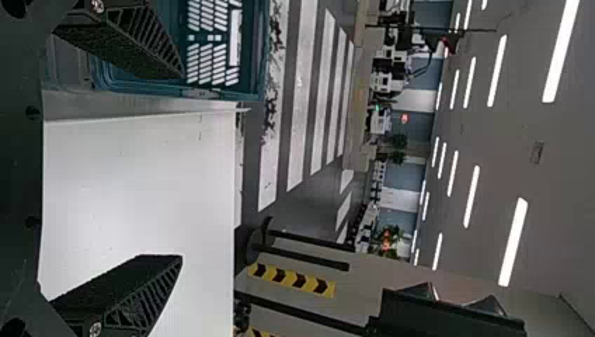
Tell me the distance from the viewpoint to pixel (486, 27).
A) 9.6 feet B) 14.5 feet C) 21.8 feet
C) 21.8 feet
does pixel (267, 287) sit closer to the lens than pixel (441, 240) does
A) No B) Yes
B) Yes
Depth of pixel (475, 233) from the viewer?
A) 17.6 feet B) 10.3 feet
A) 17.6 feet
